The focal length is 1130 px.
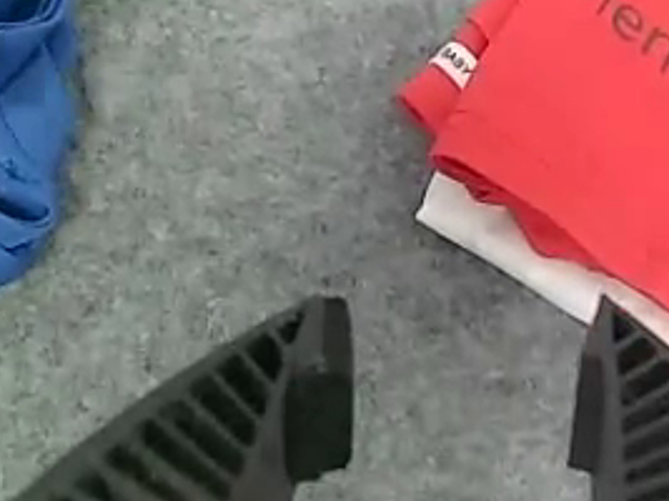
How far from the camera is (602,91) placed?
13.55 inches

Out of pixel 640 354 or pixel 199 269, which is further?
pixel 199 269

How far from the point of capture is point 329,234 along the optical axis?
1.128 ft

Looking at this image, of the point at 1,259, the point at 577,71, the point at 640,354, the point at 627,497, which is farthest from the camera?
the point at 577,71

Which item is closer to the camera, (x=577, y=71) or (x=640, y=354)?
(x=640, y=354)

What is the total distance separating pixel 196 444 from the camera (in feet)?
0.352

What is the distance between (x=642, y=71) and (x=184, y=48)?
0.475 feet

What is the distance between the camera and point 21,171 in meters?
0.300

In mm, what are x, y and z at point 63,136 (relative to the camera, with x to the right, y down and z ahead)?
(-72, -31, 309)

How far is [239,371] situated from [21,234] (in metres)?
0.198

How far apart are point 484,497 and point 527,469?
16 millimetres

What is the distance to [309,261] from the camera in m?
0.340

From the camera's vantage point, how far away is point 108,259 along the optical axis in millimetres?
327

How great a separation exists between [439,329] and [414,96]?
0.072 meters

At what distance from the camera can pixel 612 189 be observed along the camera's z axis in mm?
333

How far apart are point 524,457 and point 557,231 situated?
0.067 m

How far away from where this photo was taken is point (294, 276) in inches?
13.28

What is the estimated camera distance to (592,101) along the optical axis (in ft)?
1.121

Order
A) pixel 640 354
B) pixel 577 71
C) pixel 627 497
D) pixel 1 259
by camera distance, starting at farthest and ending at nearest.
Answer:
1. pixel 577 71
2. pixel 1 259
3. pixel 640 354
4. pixel 627 497

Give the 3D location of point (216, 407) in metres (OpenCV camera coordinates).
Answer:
(-0.011, 0.015, 0.112)

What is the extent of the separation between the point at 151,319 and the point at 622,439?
0.230m

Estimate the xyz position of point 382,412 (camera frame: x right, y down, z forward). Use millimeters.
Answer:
(14, 46, 332)
